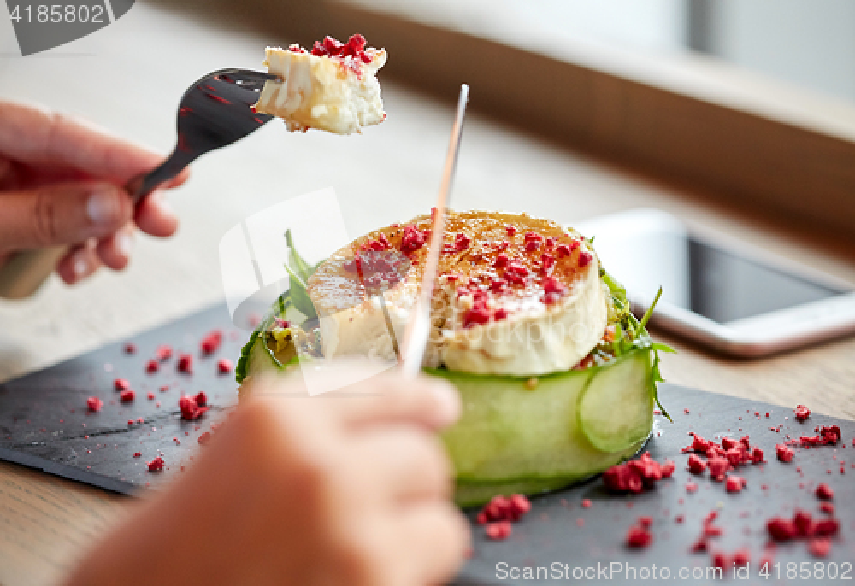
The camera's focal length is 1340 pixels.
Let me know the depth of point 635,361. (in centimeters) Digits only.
36.2
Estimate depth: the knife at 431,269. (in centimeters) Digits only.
32.5
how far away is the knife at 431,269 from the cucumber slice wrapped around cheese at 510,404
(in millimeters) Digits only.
44
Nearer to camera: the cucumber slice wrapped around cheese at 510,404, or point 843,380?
cucumber slice wrapped around cheese at 510,404
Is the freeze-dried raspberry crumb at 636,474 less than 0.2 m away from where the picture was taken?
no
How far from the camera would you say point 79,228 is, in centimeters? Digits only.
46.6
